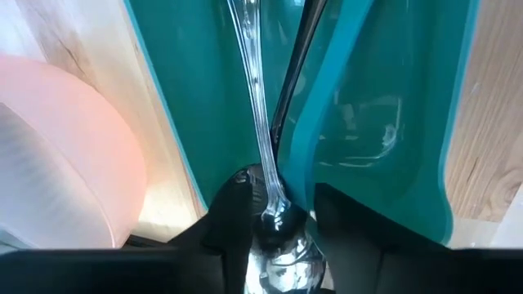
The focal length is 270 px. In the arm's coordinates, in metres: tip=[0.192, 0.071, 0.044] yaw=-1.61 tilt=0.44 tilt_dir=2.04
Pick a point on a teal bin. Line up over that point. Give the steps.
Teal bin: at (196, 97)
Going straight down, the gripper lands at: (287, 195)
Offset right in the picture ≈ -0.043 m
Offset up in the picture ≈ 0.034 m
Picture right, in the arm's axes = (cos(yaw), sin(yaw)) = (cos(-1.61), sin(-1.61)) = (-0.039, -0.999)
Picture up, in the arm's axes = (-sin(yaw), cos(yaw)) = (0.999, -0.039)
Move = offset right × picture right + offset up × picture up = -0.043 × (-0.039, -0.999) + 0.034 × (0.999, -0.039) = (0.036, 0.042) m
New position = tip + move = (0.192, 0.071) + (0.036, 0.042) = (0.228, 0.113) m
Length of the move = √(0.036² + 0.042²) = 0.055 m
Already lined up (within 0.02 m)? 0.055 ≥ 0.02, so no
